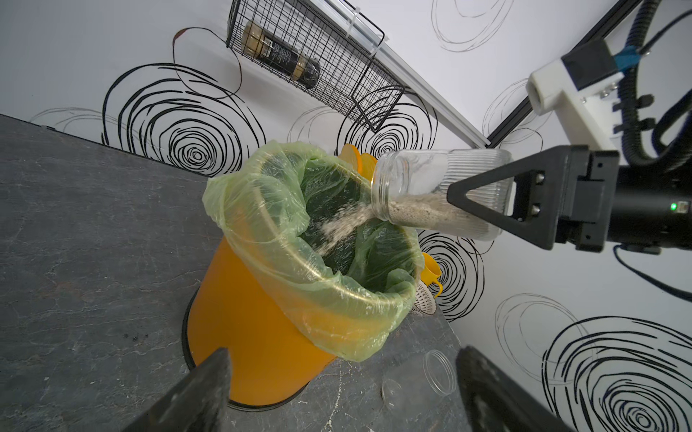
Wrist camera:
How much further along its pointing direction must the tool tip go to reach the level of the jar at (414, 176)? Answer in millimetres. 173 millimetres.
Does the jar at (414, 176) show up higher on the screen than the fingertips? Yes.
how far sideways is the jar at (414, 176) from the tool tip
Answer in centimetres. 7.1 centimetres right.
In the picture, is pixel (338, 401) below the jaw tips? Yes.
